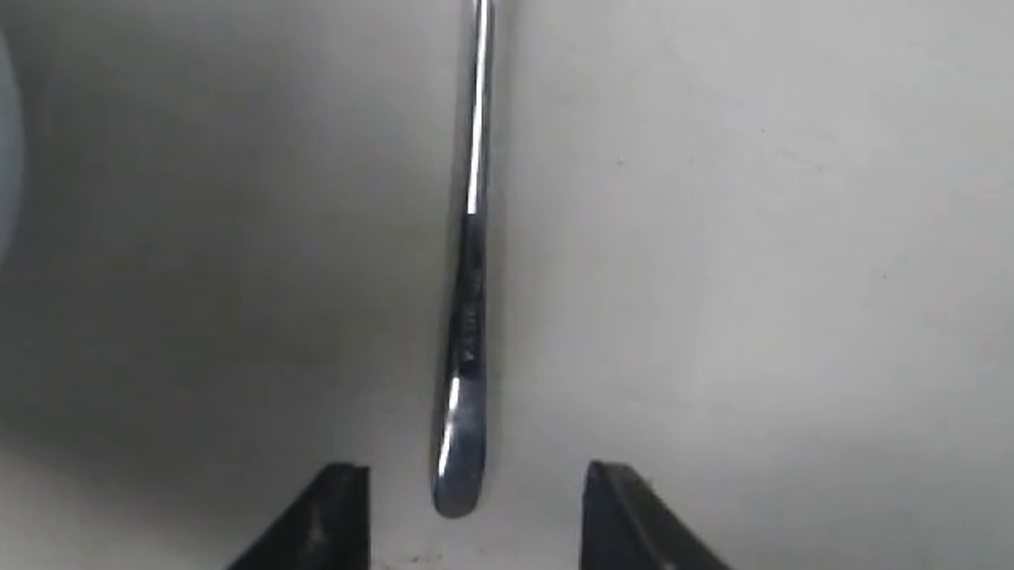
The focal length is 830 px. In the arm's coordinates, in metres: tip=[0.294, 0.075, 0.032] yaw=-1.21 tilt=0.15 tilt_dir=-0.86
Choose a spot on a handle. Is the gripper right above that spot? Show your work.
Handle: at (468, 270)
Spot straight below the gripper: (445, 393)
Offset right in the picture ~ 0.004 m
Offset up in the picture ~ 0.024 m
Picture right, in the arm's axes = (cos(yaw), sin(yaw)) = (cos(-1.21), sin(-1.21)) = (0.353, -0.936)
Picture up, in the arm's axes = (-sin(yaw), cos(yaw)) = (0.936, 0.353)
Move = offset right * picture right + offset up * picture up = 0.004 * (0.353, -0.936) + 0.024 * (0.936, 0.353) = (0.024, 0.005) m
Target = tip + move = (0.294, 0.075) + (0.024, 0.005) = (0.318, 0.080) m
Distance to move = sqrt(0.024**2 + 0.005**2) = 0.025 m
Lined up (within 0.02 m)? 0.025 >= 0.02, so no
